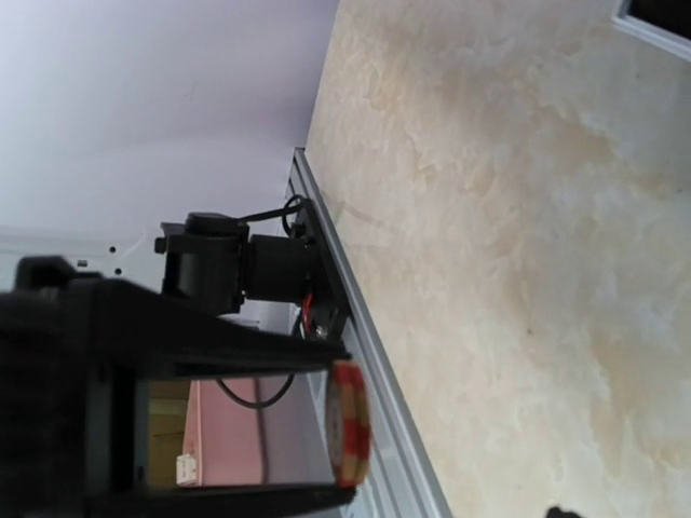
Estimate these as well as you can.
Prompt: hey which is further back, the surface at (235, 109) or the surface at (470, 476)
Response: the surface at (235, 109)

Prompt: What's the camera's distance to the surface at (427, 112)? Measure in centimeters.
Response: 33.2 centimeters

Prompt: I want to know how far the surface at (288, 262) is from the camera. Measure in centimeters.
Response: 49.9 centimeters

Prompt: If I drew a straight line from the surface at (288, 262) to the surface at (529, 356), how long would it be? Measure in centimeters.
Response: 31.1 centimeters

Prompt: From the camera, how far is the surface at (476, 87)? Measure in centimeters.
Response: 27.5 centimeters

